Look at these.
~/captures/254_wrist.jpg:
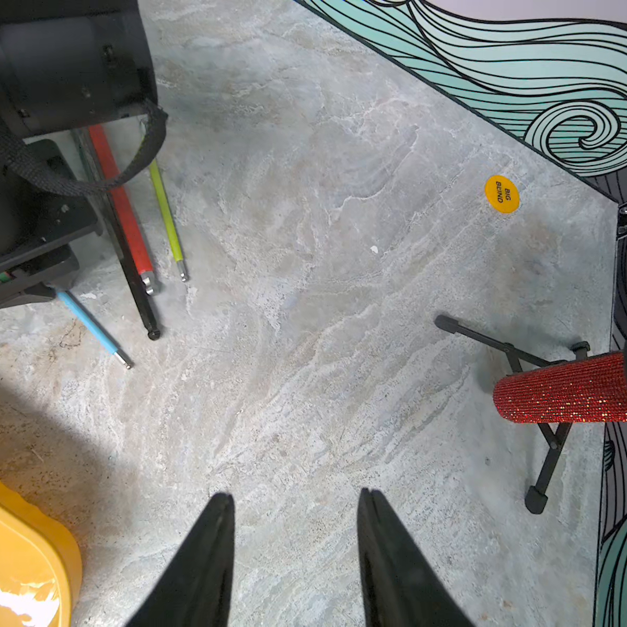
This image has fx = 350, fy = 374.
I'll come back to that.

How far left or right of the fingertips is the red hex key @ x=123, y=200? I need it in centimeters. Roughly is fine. 15 left
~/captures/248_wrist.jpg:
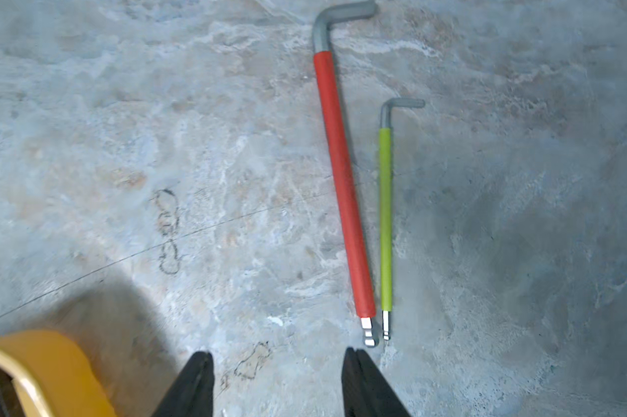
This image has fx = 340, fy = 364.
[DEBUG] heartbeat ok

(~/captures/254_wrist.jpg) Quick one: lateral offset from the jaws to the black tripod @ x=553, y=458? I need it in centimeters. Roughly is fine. 26 right
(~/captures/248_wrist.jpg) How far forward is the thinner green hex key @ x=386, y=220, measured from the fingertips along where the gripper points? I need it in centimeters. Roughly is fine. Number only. 14
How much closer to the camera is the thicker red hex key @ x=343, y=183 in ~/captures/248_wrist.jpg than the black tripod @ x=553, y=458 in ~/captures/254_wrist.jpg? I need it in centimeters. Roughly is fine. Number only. 11
